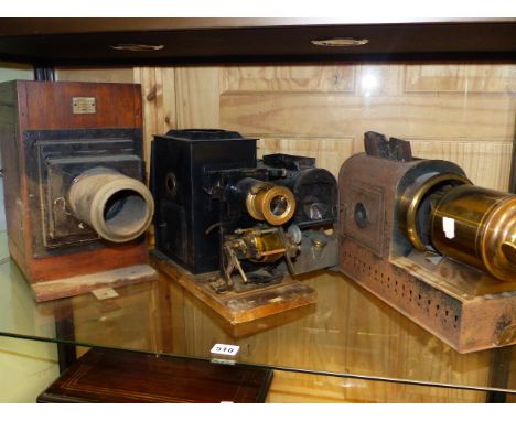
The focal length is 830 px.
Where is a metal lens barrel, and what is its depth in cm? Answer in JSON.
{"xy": [111, 204], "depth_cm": 127.9}
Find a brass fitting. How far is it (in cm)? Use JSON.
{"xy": [270, 203], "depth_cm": 118.6}
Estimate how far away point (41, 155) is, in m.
1.249
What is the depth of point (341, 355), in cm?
114.2
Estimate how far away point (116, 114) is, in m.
1.316
